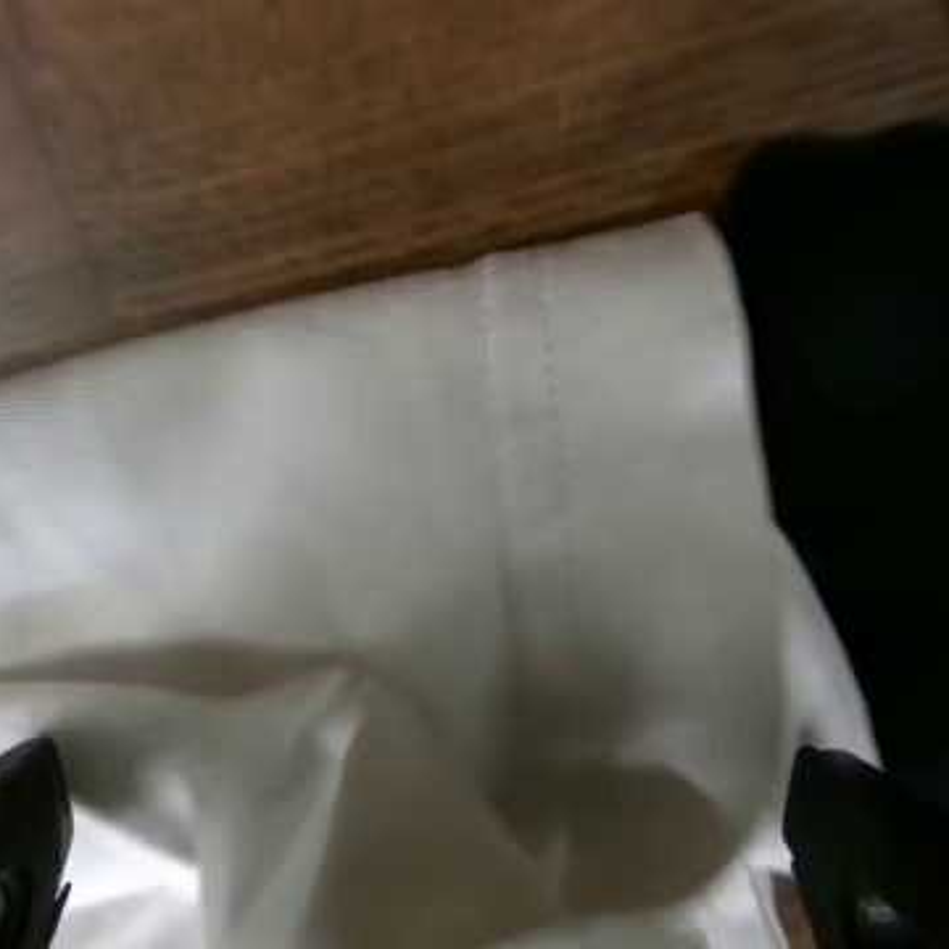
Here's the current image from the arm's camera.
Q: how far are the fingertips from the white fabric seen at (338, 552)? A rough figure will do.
about 3 cm
